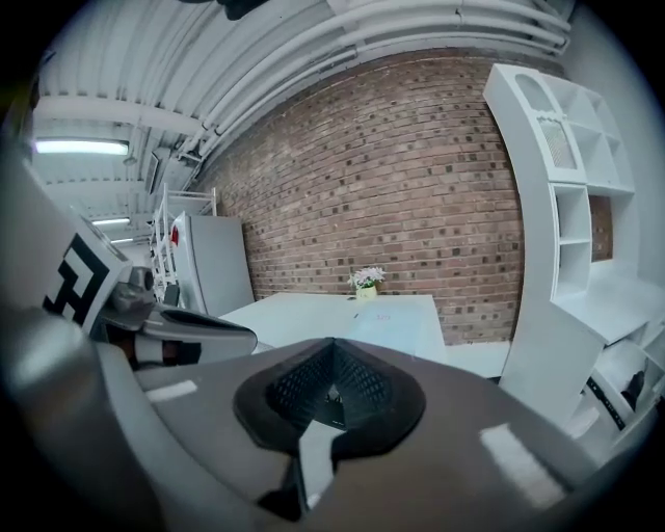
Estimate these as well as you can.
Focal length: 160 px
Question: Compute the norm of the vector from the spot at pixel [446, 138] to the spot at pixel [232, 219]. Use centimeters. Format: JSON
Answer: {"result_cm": 174.5}

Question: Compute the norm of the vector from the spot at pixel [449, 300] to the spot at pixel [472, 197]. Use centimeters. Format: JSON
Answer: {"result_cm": 59.2}

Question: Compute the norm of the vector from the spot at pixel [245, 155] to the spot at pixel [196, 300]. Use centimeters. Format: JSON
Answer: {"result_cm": 146.2}

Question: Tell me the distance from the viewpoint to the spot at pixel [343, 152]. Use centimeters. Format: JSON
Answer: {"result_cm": 91.0}

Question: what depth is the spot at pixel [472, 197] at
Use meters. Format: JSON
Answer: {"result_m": 0.652}

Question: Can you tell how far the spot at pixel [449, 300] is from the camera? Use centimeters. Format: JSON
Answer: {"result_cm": 78.6}

